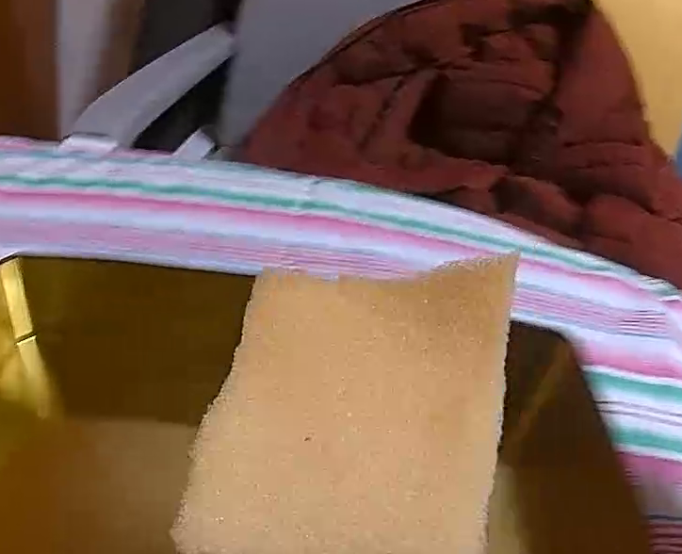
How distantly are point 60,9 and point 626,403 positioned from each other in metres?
1.347

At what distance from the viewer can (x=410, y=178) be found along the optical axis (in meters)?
0.732

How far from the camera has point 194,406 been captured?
0.248 meters

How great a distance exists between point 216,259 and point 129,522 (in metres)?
0.181

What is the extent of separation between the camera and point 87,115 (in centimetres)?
55.2

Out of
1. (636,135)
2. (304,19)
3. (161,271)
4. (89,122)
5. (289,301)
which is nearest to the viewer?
(289,301)

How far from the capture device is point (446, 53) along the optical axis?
0.794 meters

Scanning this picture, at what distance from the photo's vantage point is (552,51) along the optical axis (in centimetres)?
76.1

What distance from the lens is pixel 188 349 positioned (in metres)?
0.265

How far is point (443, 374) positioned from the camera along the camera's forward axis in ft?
0.355

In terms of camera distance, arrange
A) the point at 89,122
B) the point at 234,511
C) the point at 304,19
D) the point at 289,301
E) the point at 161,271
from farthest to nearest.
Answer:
1. the point at 304,19
2. the point at 89,122
3. the point at 161,271
4. the point at 289,301
5. the point at 234,511

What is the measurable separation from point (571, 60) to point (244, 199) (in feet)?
1.861

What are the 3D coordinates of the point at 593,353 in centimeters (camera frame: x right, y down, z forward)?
(15.7, 4.2, 33.4)

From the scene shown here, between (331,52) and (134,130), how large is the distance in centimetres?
36.3

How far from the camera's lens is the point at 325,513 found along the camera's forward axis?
0.298 feet

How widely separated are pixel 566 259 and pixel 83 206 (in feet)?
1.169

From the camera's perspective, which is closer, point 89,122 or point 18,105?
point 89,122

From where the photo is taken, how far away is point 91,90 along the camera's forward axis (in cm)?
124.5

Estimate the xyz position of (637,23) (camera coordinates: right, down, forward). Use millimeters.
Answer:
(476, -439, 800)

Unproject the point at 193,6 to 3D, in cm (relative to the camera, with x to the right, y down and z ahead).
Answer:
(-25.1, -49.2, 93.1)

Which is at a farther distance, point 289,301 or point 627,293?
point 627,293

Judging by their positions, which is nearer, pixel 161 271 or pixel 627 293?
pixel 161 271

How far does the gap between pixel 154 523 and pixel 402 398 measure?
14.2cm
